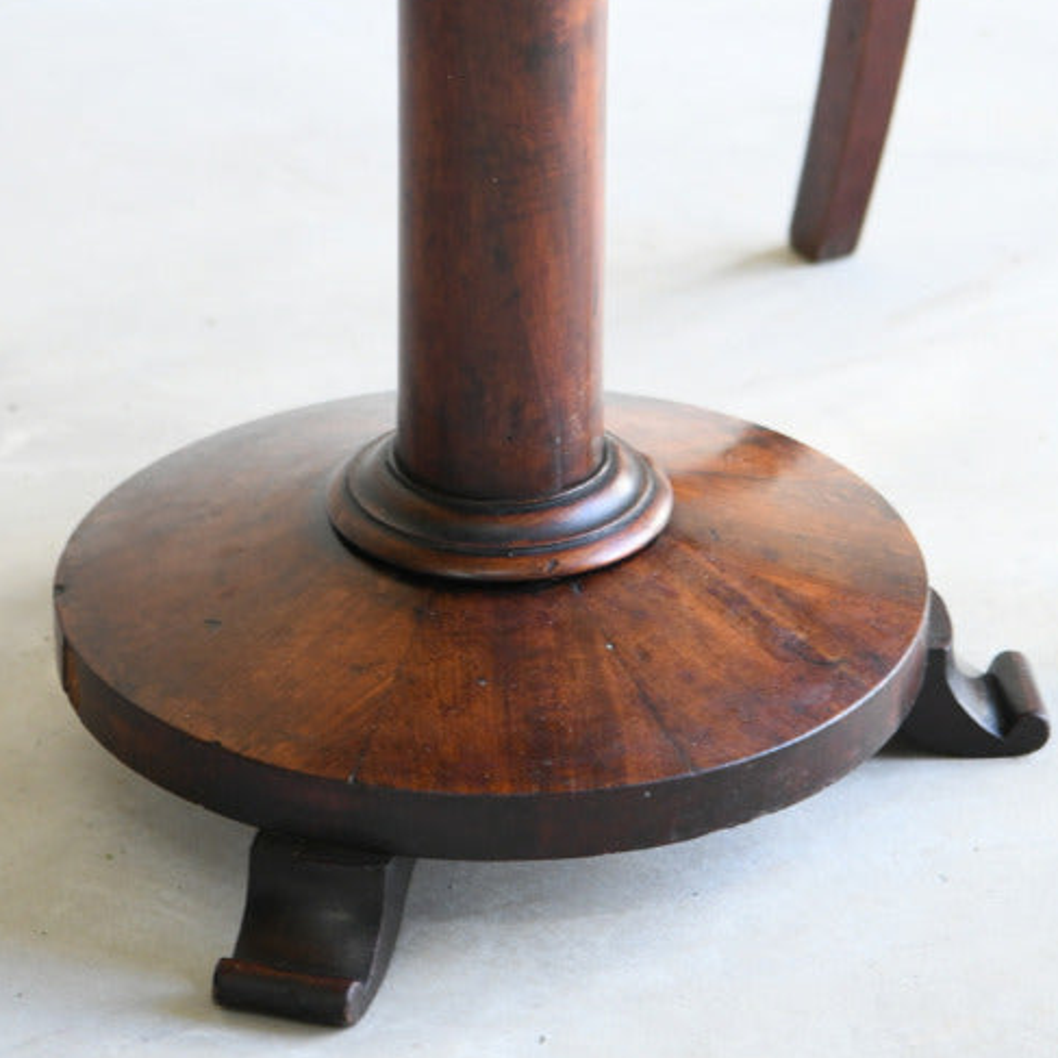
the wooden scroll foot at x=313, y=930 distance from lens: 1.8 m
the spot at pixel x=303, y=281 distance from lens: 2.3 m
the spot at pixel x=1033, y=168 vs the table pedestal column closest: the table pedestal column
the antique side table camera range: 1.9 m
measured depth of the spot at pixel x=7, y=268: 2.4 m
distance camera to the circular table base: 1.8 m
